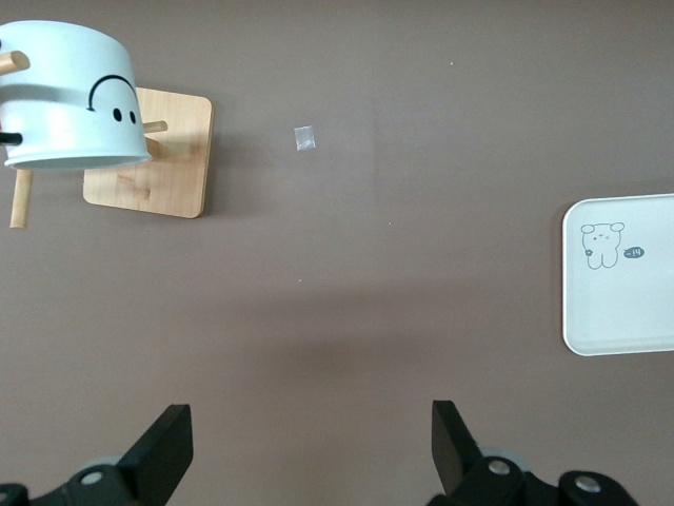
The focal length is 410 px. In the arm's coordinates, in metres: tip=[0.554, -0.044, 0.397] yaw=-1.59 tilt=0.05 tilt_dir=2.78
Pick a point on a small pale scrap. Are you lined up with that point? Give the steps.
Small pale scrap: at (304, 139)
Where the gripper would land: (338, 262)
Error right in the picture ≈ -0.041 m
Error up in the picture ≈ 0.166 m
Picture right, in the arm's axes = (cos(yaw), sin(yaw)) = (cos(-1.59), sin(-1.59)) = (-0.019, -1.000)
Picture up, in the arm's axes = (-sin(yaw), cos(yaw)) = (1.000, -0.019)
Move = error right × picture right + error up × picture up = -0.041 × (-0.019, -1.000) + 0.166 × (1.000, -0.019) = (0.167, 0.038) m
Target = tip + move = (0.554, -0.044) + (0.167, 0.038) = (0.721, -0.006) m
Length of the move = √(0.167² + 0.038²) = 0.171 m
Lined up (within 0.02 m)? 0.171 ≥ 0.02, so no
